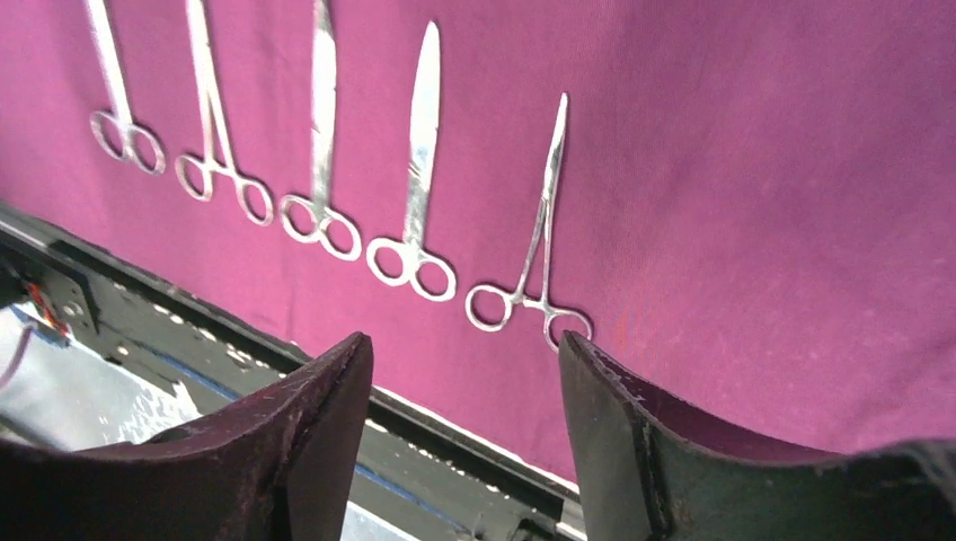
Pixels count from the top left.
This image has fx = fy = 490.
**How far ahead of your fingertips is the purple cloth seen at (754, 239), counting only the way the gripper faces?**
4.9 centimeters

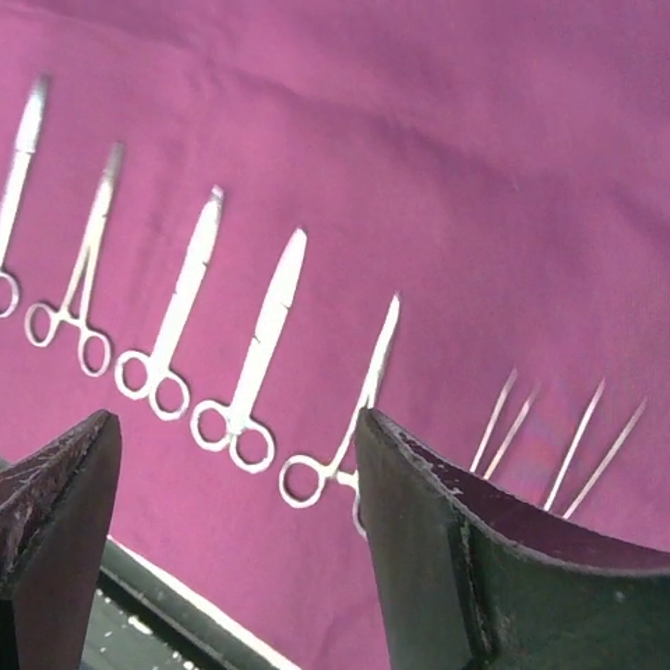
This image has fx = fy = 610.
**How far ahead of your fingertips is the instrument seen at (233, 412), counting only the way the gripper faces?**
10.7 centimeters

